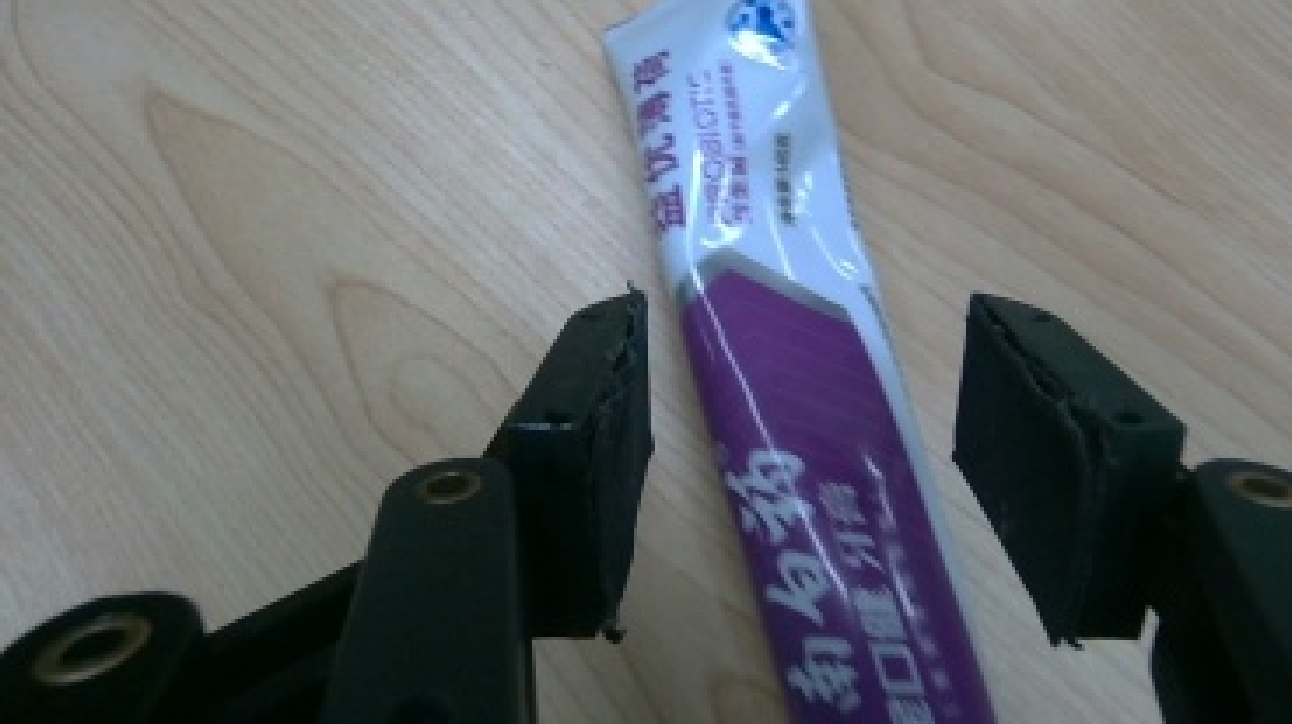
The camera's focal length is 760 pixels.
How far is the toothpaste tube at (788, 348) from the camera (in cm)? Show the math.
Physical size ~ 3.4 cm
Opposite edges: (694, 372), (885, 325)
Apparent size = sqrt((885 - 694)**2 + (372 - 325)**2) = 197 px
Distance = focal length * physical size / apparent size = 760 * 3.4 / 197 = 13.1 cm
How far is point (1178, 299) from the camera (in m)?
0.153
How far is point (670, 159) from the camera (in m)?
0.142
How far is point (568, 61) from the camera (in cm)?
16.1
